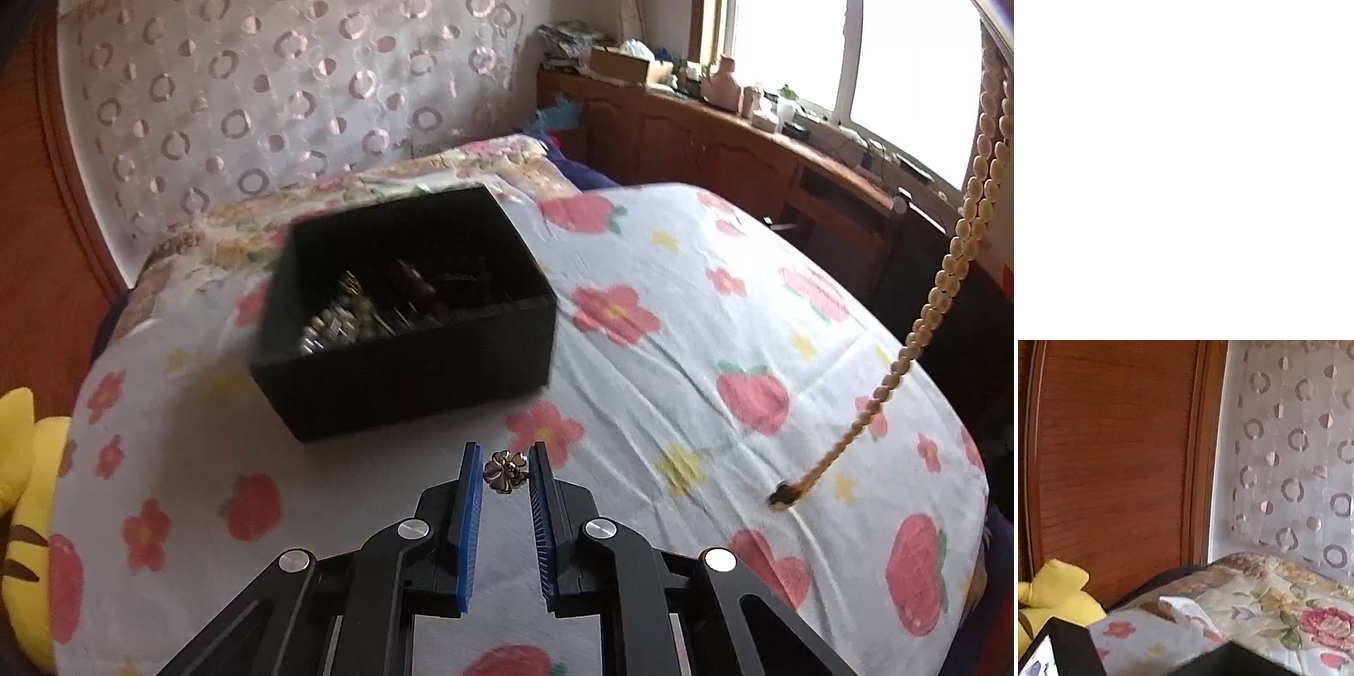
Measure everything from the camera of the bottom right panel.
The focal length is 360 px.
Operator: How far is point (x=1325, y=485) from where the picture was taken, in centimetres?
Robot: About 205.9 centimetres from the camera.
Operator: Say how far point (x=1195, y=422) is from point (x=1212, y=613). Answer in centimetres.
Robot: Estimated: 75.3 centimetres.
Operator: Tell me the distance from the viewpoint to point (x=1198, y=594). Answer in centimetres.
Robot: Roughly 120.8 centimetres from the viewpoint.
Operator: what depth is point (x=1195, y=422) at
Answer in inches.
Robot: 56.5 inches or so.
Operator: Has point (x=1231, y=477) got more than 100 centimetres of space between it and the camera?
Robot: yes
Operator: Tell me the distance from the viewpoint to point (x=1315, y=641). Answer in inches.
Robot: I'd estimate 38.1 inches.
